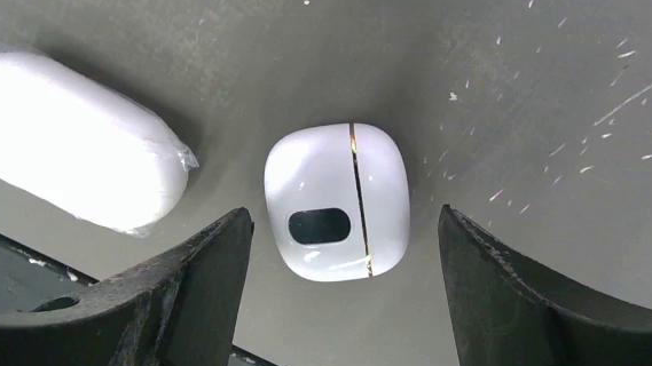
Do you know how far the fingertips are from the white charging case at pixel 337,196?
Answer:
0.016 m
